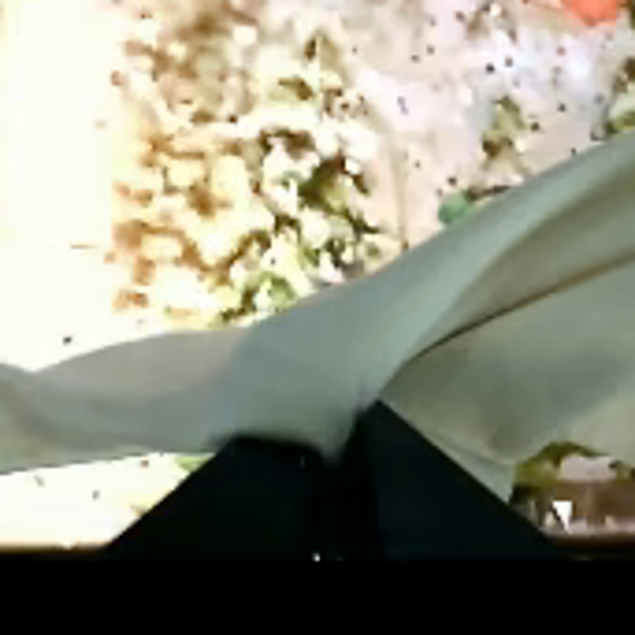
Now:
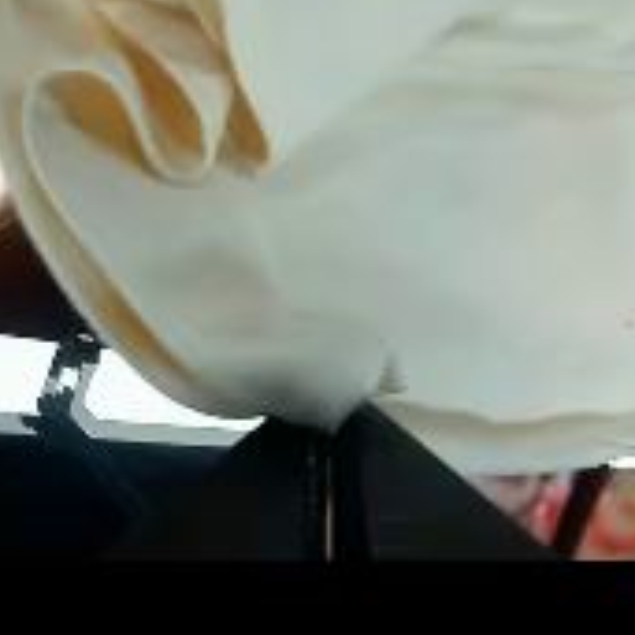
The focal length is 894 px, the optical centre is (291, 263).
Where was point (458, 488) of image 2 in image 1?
on the gripper
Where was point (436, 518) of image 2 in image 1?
on the gripper
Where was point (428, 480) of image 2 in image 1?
on the gripper
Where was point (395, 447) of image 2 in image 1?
on the gripper
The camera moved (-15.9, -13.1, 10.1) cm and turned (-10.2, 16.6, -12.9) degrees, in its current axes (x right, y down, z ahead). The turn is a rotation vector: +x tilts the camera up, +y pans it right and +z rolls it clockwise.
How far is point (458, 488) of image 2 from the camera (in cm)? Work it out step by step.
In image 1: it moves with the camera, so can't triangulate
Depth ≈ 12.2 cm
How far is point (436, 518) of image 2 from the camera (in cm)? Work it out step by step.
In image 1: it moves with the camera, so can't triangulate
Depth ≈ 11.3 cm
